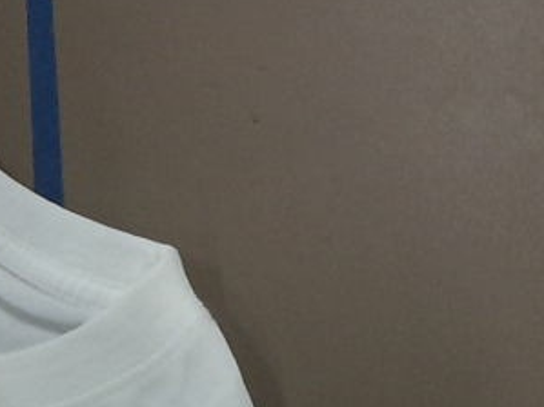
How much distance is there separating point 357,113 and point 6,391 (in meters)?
0.146

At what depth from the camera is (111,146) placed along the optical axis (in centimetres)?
29.7

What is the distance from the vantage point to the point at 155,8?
0.317m

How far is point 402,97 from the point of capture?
29.1 cm

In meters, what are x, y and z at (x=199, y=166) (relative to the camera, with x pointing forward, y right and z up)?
(0.290, -0.025, 0.013)

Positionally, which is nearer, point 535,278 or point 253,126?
point 535,278

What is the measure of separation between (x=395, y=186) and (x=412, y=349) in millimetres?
55

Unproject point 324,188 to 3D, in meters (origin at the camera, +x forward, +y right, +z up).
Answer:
(0.281, 0.018, 0.005)

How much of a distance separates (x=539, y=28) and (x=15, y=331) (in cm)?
20.6

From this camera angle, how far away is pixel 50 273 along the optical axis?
0.916ft

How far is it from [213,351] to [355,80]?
0.351 feet

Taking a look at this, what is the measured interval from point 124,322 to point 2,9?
0.138 metres

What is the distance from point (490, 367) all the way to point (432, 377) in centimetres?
1.8

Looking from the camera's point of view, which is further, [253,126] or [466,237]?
[253,126]

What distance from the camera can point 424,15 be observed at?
302mm

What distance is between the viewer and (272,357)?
262mm

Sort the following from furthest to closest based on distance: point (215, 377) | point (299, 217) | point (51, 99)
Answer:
1. point (51, 99)
2. point (299, 217)
3. point (215, 377)

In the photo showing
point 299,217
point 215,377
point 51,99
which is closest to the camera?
point 215,377

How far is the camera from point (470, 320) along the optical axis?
0.850ft

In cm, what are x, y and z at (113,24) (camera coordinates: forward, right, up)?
(31.6, -5.9, 6.7)

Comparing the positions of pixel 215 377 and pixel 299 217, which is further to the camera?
pixel 299 217

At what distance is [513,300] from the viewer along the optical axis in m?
0.260

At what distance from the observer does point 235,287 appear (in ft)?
0.892
